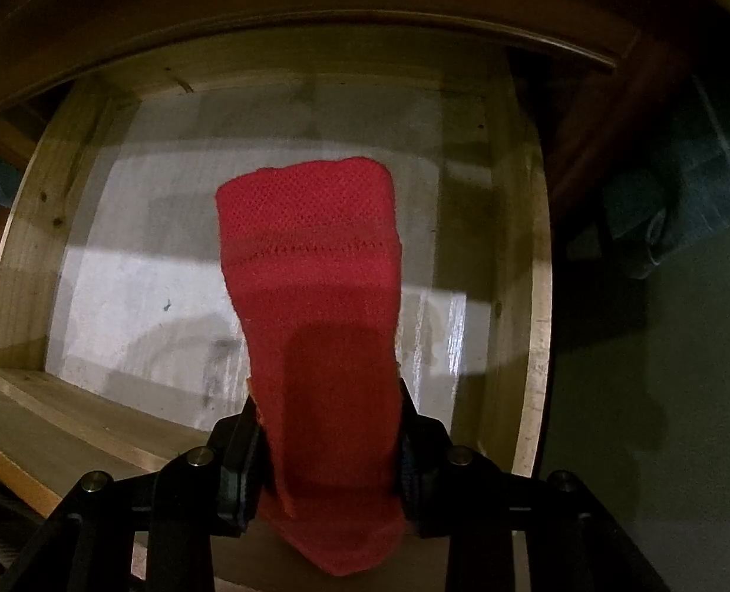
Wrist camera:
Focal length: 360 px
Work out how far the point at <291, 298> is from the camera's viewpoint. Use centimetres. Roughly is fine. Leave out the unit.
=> 9
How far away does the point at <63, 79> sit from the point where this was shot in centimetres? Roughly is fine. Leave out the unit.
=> 11
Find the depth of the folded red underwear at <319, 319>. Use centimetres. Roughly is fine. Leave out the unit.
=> 9
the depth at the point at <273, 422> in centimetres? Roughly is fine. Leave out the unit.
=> 9
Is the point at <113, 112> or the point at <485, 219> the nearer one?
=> point at <485, 219>
